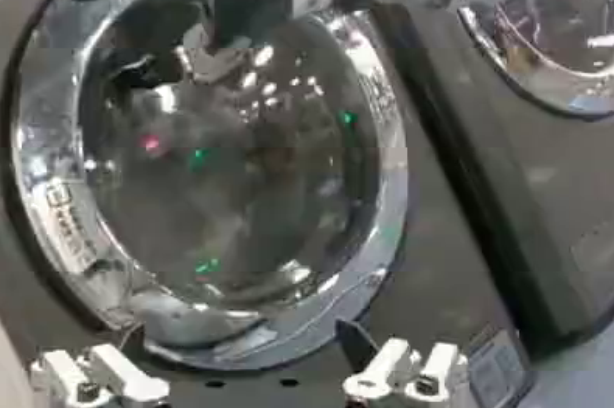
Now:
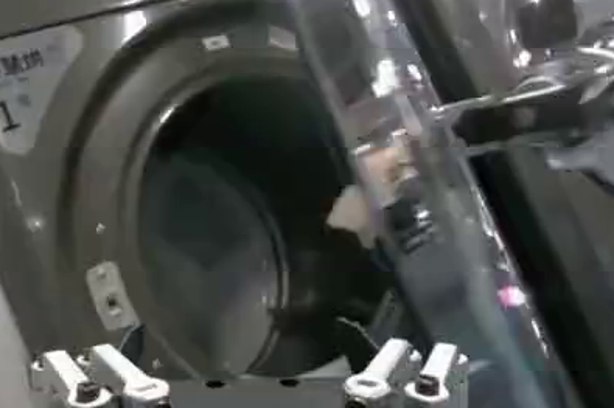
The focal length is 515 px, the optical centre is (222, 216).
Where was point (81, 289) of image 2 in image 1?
[23, 222]
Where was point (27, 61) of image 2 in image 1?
out of view
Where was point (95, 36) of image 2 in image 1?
out of view
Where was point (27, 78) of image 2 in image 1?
out of view
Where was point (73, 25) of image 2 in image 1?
out of view
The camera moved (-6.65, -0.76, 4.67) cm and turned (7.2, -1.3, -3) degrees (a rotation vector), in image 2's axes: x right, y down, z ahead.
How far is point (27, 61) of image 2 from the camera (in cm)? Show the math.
In image 1: out of view, so can't triangulate
Depth ≈ 55.7 cm
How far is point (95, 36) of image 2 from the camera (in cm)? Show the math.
In image 1: out of view, so can't triangulate
Depth ≈ 59.3 cm
